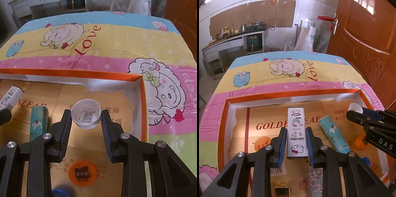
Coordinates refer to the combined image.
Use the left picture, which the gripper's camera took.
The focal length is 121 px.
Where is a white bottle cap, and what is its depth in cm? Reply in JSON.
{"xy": [86, 115], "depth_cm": 12.4}
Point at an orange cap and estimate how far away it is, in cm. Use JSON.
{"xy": [82, 172], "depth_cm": 9.5}
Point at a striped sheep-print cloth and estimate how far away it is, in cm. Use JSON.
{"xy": [108, 42], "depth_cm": 23.7}
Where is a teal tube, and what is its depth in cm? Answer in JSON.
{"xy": [38, 122], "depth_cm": 13.1}
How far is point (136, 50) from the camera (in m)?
0.215
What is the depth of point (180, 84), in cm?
15.7
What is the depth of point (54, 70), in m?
0.160
